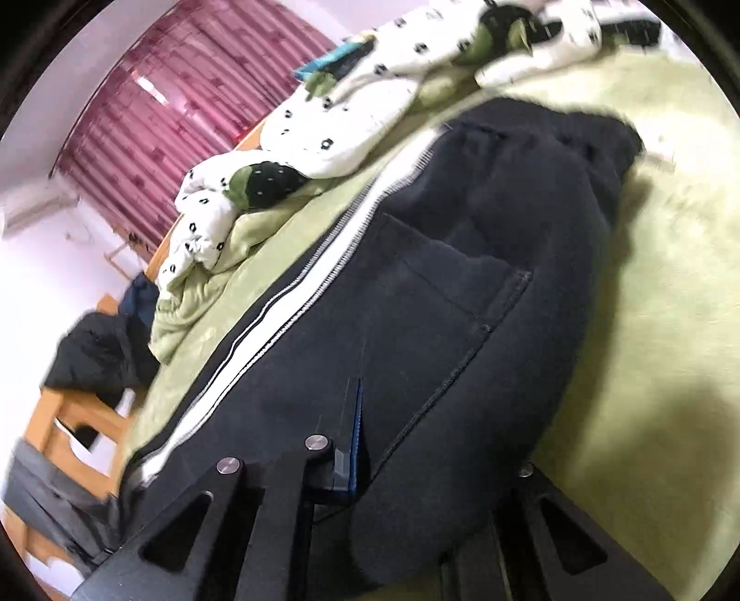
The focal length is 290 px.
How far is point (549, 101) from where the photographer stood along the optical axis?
0.21 meters

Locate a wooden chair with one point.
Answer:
[60, 416]

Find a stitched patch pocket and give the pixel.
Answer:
(453, 296)

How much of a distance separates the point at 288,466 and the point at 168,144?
2540 millimetres

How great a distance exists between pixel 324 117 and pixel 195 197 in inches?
14.20

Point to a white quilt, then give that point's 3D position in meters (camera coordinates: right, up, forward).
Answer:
(333, 120), at (-0.077, 0.358, 0.432)

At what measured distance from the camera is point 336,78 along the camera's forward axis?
0.42 m

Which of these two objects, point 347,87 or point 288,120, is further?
point 288,120

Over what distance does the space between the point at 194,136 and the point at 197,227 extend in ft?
6.00

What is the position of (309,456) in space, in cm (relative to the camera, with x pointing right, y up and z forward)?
(-1.9, -4.0, 7.3)

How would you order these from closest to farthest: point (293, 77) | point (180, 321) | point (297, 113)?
point (297, 113), point (180, 321), point (293, 77)

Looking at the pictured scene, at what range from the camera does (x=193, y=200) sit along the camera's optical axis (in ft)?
1.78

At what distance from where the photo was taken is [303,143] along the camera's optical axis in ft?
1.53

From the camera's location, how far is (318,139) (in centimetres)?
44.3

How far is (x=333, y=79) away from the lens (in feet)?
1.40

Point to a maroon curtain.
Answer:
(185, 83)

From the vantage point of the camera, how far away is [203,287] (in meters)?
0.62

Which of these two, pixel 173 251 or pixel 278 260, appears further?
pixel 173 251

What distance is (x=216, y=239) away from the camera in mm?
561

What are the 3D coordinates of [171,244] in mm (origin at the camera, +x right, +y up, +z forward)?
(-514, 180, 572)

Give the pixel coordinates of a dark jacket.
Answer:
(97,356)

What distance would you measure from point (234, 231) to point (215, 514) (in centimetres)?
64.1
